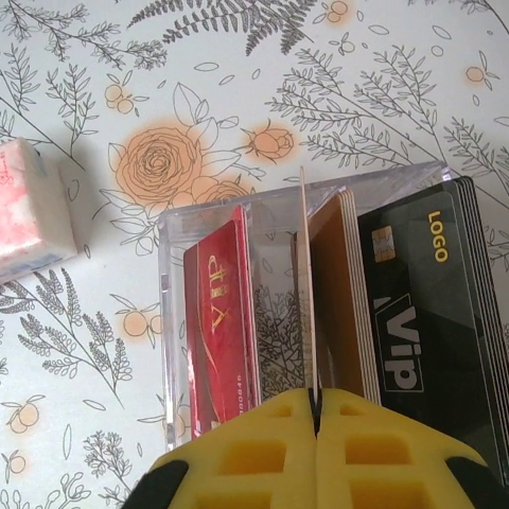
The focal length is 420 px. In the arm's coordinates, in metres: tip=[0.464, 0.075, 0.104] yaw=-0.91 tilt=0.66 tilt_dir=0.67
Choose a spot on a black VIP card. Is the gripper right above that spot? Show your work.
Black VIP card: pixel (428, 334)
Where the gripper would land: (316, 382)
Gap right in the picture ≈ 0.033 m
Gap up in the picture ≈ 0.017 m
Picture right, in the arm's axes = (cos(yaw), sin(yaw)) = (cos(-0.91), sin(-0.91)) = (0.614, -0.790)
Picture up, in the arm's axes = (-sin(yaw), cos(yaw)) = (0.790, 0.614)
Move = gap right · picture right + gap up · picture up = 0.033 · (0.614, -0.790) + 0.017 · (0.790, 0.614) = (0.034, -0.016) m
Goal = tip + move = (0.464, 0.075) + (0.034, -0.016) = (0.498, 0.059) m
Distance to move = √(0.034² + (-0.016)²) = 0.038 m
Lined up (within 0.02 m)? 0.038 ≥ 0.02, so no
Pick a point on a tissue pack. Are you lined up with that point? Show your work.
Tissue pack: pixel (18, 214)
Where the gripper would land: (316, 382)
Gap right in the picture ≈ -0.123 m
Gap up in the picture ≈ 0.070 m
Picture right, in the arm's axes = (cos(yaw), sin(yaw)) = (cos(-0.91), sin(-0.91)) = (0.614, -0.790)
Picture up, in the arm's axes = (-sin(yaw), cos(yaw)) = (0.790, 0.614)
Move = gap right · picture right + gap up · picture up = -0.123 · (0.614, -0.790) + 0.070 · (0.790, 0.614) = (-0.020, 0.140) m
Goal = tip + move = (0.464, 0.075) + (-0.020, 0.140) = (0.444, 0.215) m
Distance to move = √((-0.020)² + 0.140²) = 0.141 m
Lined up (within 0.02 m)? 0.141 ≥ 0.02, so no
